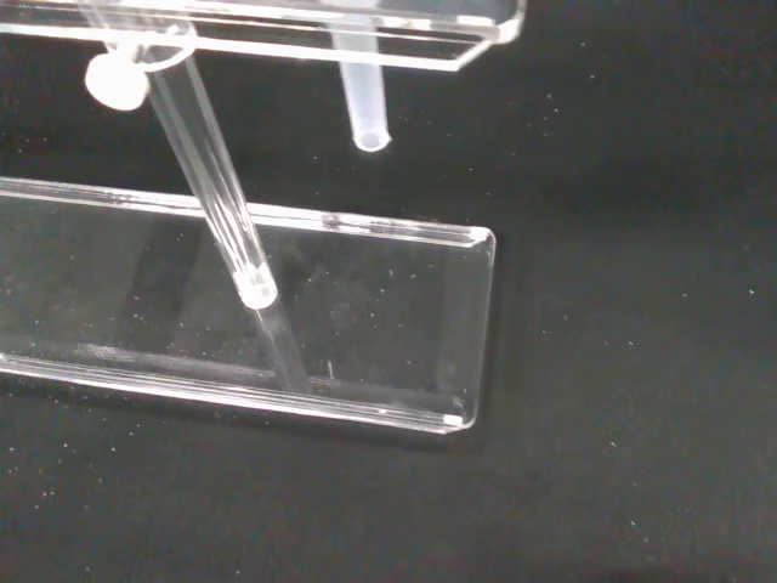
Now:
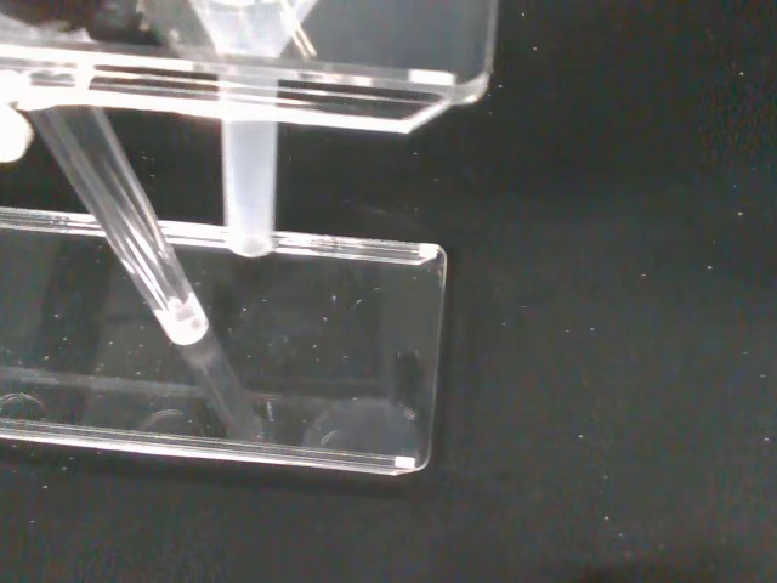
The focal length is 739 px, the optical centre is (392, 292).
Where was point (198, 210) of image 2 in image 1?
[273, 198]
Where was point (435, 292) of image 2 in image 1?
[483, 271]
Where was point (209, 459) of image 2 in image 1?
[274, 410]
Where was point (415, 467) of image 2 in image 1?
[462, 424]
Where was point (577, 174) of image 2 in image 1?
[625, 168]
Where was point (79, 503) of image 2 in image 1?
[159, 443]
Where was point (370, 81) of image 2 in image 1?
[427, 25]
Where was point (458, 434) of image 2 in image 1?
[502, 399]
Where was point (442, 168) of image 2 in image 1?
[496, 161]
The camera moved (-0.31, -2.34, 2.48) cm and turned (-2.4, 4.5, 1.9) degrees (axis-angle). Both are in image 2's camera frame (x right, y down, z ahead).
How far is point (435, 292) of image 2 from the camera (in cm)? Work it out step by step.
Match in image 1: (483, 271)
Lens distortion: small
With the camera's turn undone = (483, 271) rotated by (2.4, -4.5, -1.9) degrees = (423, 238)
Shift in y = 238 − 292 = -54 px
Pixels from centre = 238 − 292 = -54 px
Depth = (focal length × move down − pixels from centre × move ahead) ÷ shift = (739 × (-2.34) − (-54) × 2.48) ÷ (-54) = (-1729.26 − (-133.92)) ÷ (-54) = -1595.34 ÷ (-54) = 29.5 cm
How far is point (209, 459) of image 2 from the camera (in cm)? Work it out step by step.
Match in image 1: (274, 410)
Lens distortion: small
With the camera's turn undone = (274, 410) rotated by (2.4, -4.5, -1.9) degrees = (218, 385)
Shift in y = 385 − 459 = -74 px
Pixels from centre = 385 − 292 = 93 px
Depth = (focal length × move down − pixels from centre × move ahead) ÷ shift = (739 × (-2.34) − 93 × 2.48) ÷ (-74) = (-1729.26 − 230.64) ÷ (-74) = -1959.9 ÷ (-74) = 26.5 cm
